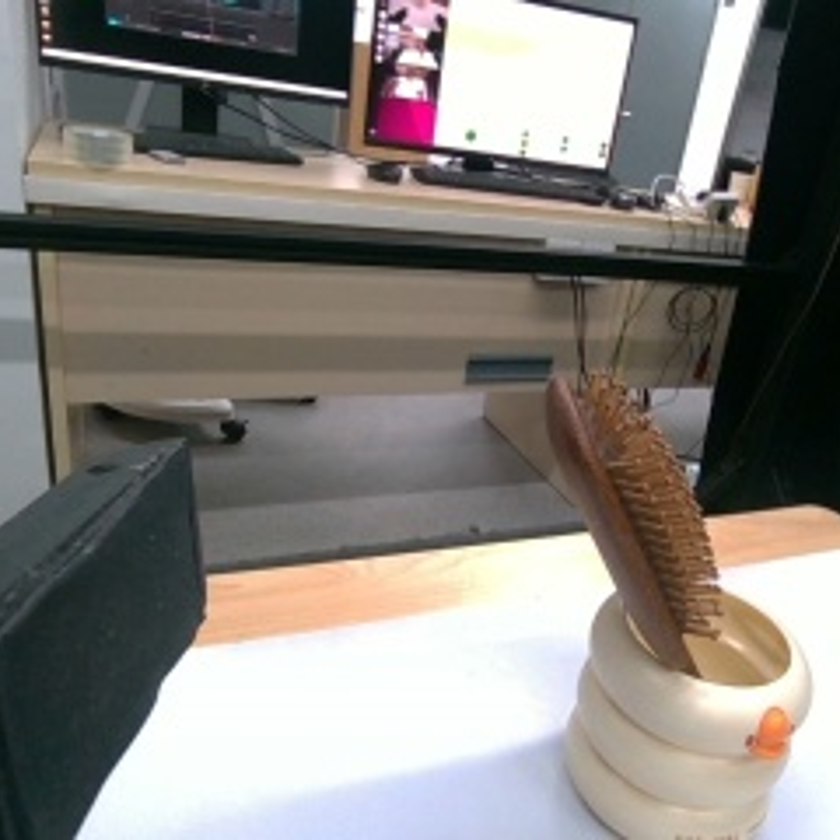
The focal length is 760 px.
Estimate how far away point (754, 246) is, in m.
1.46
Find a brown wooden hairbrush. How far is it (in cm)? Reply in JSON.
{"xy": [617, 460], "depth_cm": 28.5}
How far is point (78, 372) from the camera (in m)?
1.35
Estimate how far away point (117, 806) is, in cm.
33.6
